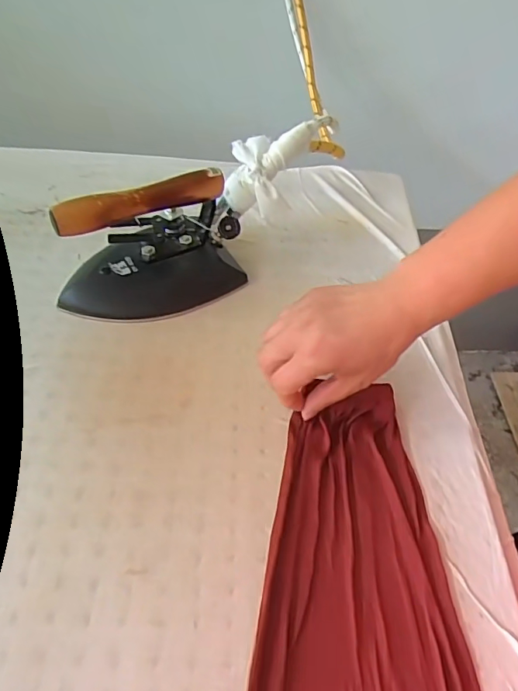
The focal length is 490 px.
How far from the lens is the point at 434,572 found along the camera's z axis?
37.6 cm

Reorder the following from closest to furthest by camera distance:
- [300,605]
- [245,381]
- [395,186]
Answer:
1. [300,605]
2. [245,381]
3. [395,186]

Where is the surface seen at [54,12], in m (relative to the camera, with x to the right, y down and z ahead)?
(-0.371, -0.603, 0.891)

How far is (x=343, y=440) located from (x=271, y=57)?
93.4 cm

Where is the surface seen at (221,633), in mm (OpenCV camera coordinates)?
(-26, 201, 343)

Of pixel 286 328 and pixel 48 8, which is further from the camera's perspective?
pixel 48 8

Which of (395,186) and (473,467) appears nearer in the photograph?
(473,467)

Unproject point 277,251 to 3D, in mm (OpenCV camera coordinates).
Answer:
(22, -116, 605)

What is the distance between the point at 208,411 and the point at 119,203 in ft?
0.689

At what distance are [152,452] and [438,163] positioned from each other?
43.90 inches

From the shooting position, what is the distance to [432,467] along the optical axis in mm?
435

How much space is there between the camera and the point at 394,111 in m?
1.083

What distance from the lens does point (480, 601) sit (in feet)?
1.206

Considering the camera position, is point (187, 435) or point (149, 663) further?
point (187, 435)

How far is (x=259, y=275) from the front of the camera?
0.572 m

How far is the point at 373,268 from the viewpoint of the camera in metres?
0.589

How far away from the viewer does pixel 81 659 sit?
32.6cm

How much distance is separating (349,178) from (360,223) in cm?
9.7

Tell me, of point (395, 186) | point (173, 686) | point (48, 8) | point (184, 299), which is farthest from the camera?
point (48, 8)

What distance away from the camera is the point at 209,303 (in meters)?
0.537

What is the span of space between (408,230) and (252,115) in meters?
0.728

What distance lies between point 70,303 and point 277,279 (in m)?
0.228

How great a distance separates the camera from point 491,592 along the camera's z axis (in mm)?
373
